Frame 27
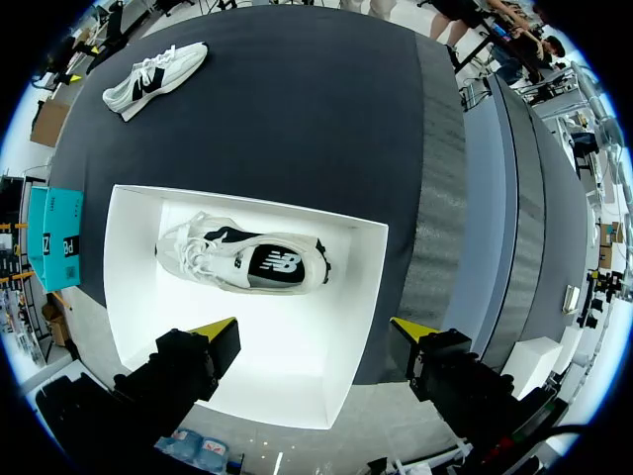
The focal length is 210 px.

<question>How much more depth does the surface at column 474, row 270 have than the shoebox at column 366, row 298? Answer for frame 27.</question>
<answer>8.2in.</answer>
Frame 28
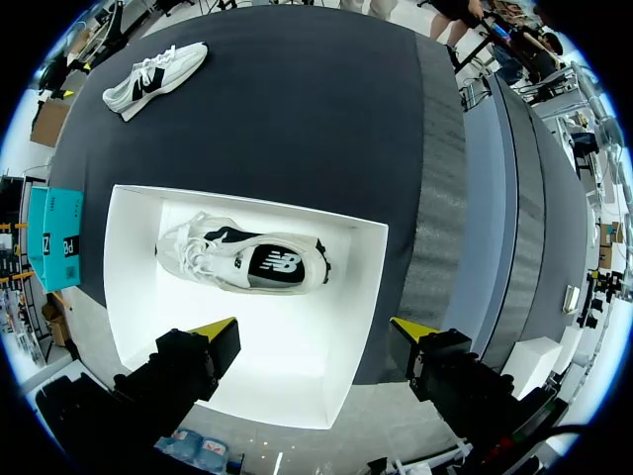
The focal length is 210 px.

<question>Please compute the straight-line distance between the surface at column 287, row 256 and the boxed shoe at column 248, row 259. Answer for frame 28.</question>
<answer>3.1in.</answer>
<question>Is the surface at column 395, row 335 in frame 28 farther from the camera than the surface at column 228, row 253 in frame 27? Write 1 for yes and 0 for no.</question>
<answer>0</answer>
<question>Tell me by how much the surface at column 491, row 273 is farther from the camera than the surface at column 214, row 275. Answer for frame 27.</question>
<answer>7.9in.</answer>
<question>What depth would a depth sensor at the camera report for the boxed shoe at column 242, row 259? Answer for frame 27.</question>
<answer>9.5in.</answer>
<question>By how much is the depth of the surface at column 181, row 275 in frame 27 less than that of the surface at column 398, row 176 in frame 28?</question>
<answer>2.9in.</answer>
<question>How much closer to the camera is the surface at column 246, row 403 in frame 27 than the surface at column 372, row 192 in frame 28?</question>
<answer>4.0in.</answer>
